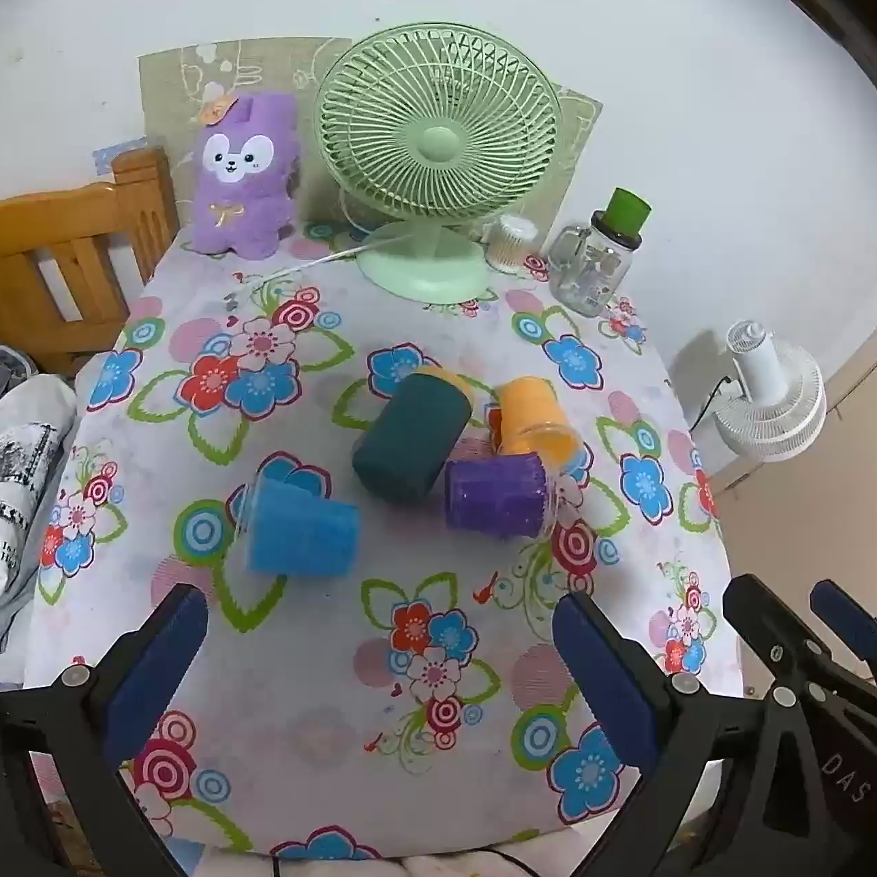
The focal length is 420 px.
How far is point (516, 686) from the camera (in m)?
0.284
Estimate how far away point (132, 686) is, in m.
0.067
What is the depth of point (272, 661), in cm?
27.5
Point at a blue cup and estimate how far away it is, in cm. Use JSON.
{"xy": [303, 535], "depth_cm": 26.4}
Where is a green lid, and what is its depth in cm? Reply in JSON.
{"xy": [625, 215], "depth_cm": 37.5}
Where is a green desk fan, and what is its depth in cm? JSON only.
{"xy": [435, 120], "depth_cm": 24.5}
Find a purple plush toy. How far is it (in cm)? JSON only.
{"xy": [246, 153], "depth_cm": 36.8}
